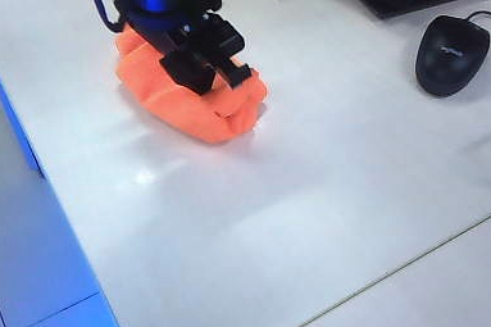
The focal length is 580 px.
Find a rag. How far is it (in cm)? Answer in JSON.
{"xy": [204, 110], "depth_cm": 47.7}
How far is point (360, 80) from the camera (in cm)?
56.7
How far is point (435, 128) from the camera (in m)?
0.535
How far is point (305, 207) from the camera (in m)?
0.476
